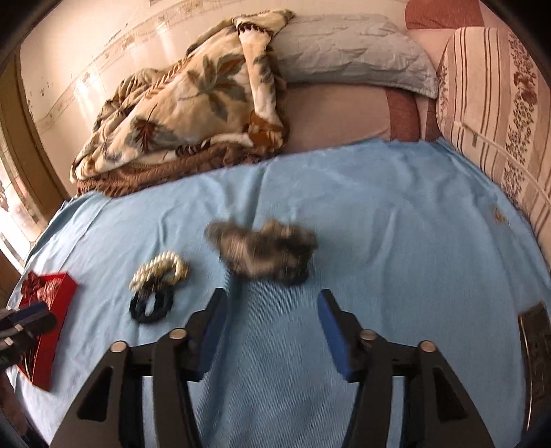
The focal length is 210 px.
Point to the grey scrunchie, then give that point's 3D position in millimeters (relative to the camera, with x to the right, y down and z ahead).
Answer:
(261, 253), at (-8, 12, 162)

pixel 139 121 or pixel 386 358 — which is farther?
pixel 139 121

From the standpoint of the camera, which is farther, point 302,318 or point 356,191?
point 356,191

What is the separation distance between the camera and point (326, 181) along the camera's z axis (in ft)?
1.05

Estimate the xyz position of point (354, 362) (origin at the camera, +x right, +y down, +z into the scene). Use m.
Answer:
(0.027, 0.041, 0.058)

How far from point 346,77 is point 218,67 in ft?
0.85

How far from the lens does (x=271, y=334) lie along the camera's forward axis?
176 millimetres

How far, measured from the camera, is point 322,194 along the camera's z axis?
0.30m

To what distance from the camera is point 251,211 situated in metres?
0.30

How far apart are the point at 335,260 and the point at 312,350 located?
98 millimetres

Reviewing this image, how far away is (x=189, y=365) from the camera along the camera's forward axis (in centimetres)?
6.0

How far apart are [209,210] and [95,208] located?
0.45 meters

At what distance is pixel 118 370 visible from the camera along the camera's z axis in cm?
4.8

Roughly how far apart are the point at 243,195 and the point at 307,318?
0.22 m

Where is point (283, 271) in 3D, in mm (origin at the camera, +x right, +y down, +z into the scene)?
(9, 26, 167)

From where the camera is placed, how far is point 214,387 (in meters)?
0.14

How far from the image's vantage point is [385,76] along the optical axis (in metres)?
0.30

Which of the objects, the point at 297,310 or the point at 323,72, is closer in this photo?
the point at 297,310
